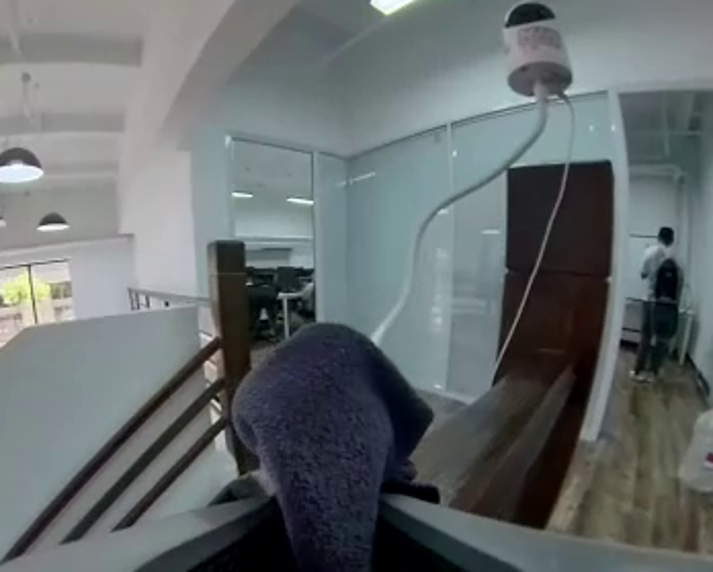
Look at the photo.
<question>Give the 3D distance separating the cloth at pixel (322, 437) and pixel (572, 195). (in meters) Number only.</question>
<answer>0.451</answer>
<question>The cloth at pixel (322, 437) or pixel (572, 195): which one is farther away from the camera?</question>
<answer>pixel (572, 195)</answer>
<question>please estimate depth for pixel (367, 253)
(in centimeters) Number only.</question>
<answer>339.9</answer>
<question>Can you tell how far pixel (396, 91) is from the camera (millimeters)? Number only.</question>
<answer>2921</answer>
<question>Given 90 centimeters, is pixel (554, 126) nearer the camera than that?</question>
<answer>no</answer>
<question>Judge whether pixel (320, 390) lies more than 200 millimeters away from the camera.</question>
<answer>no</answer>
